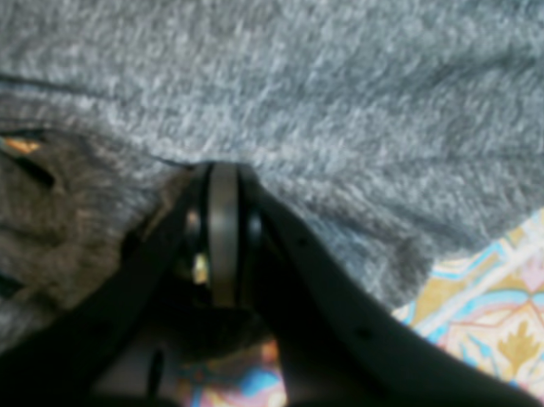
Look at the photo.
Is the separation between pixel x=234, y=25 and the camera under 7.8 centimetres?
nope
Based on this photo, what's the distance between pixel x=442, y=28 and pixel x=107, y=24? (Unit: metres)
approximately 0.105 metres
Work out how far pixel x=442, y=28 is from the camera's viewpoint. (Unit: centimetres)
approximately 11.5 centimetres
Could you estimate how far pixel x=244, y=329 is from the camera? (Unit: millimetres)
approximately 103 millimetres
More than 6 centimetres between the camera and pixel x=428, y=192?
yep
